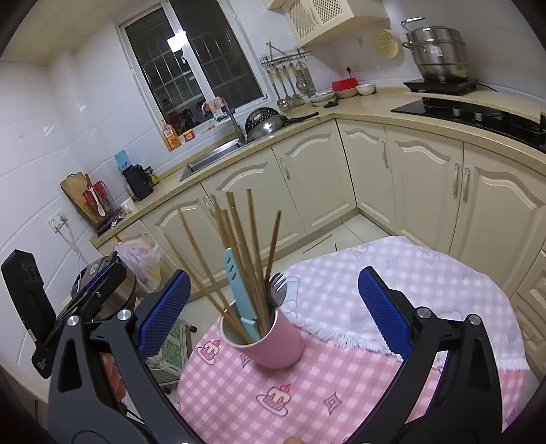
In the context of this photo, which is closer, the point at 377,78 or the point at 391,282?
the point at 391,282

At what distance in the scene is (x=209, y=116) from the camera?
4.992 ft

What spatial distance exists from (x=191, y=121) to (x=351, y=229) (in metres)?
1.487

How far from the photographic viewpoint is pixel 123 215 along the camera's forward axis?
1.080 m

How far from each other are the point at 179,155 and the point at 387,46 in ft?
5.606

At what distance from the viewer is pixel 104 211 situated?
103.8cm

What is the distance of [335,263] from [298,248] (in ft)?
3.594

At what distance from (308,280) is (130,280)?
2.694 feet

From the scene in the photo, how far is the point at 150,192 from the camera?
1240mm

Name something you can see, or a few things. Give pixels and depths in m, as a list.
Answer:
- metal fork (277,289): 0.214 m
- loose chopstick (317,243): 1.453 m
- light blue knife (239,290): 0.252 m
- round table (427,273): 0.270 m

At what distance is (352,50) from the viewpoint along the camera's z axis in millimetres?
1223

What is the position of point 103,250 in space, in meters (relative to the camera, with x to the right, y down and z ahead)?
(-1.123, 0.265, 1.020)

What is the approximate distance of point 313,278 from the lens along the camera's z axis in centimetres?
37.6

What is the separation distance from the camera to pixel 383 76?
3.762 ft

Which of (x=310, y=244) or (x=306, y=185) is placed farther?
(x=310, y=244)

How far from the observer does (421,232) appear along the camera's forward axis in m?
0.866

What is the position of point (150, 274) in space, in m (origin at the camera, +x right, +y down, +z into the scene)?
(-0.736, 0.377, 1.047)

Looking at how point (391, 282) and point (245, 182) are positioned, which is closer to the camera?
point (391, 282)
